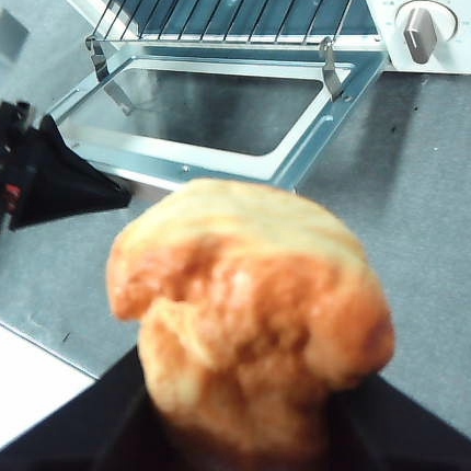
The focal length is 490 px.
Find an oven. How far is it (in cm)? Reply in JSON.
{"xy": [316, 11], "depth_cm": 43.5}
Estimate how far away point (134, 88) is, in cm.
54.1
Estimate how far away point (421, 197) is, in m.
0.340
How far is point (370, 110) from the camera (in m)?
0.388
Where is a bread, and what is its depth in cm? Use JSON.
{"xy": [250, 312], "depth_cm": 7.2}
